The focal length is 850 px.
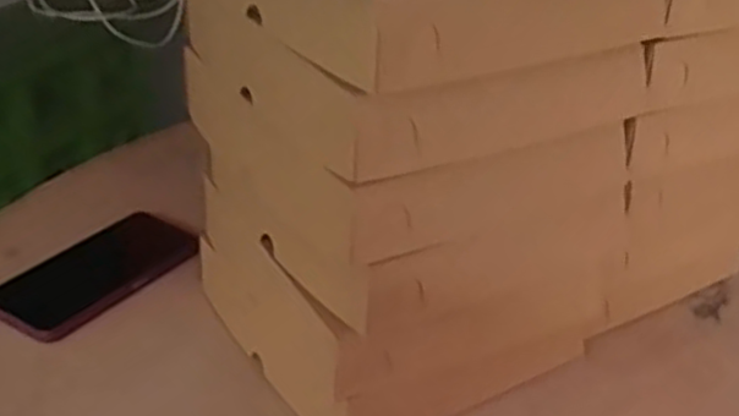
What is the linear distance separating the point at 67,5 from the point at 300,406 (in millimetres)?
1752

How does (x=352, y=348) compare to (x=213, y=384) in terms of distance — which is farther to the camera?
(x=213, y=384)

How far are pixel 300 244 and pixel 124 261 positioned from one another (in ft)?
0.81

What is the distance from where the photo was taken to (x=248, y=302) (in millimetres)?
643

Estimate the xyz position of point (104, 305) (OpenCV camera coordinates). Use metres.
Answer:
(-0.212, 0.079, 0.719)

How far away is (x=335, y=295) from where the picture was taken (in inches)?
21.05

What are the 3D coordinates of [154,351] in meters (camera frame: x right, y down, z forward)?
(-0.165, 0.112, 0.685)

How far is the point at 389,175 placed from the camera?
1.581ft

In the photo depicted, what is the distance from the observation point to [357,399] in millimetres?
561

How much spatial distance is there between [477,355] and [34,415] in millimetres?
314

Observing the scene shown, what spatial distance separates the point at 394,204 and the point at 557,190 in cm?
12.4

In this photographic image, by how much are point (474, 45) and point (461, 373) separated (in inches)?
9.35

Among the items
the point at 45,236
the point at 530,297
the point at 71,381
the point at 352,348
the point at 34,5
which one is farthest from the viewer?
the point at 34,5

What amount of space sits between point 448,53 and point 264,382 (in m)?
0.31

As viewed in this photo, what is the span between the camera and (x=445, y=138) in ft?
1.60

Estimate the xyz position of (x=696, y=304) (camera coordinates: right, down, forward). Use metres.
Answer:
(0.301, 0.088, 0.753)

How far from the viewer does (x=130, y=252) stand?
760mm

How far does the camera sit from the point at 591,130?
0.54 m

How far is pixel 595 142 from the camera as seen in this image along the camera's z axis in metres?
0.55

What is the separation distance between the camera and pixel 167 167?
93.7 cm

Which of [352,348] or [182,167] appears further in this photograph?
[182,167]

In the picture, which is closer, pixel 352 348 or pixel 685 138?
pixel 352 348

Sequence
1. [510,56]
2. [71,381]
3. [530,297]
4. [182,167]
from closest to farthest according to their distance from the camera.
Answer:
[510,56] → [530,297] → [71,381] → [182,167]
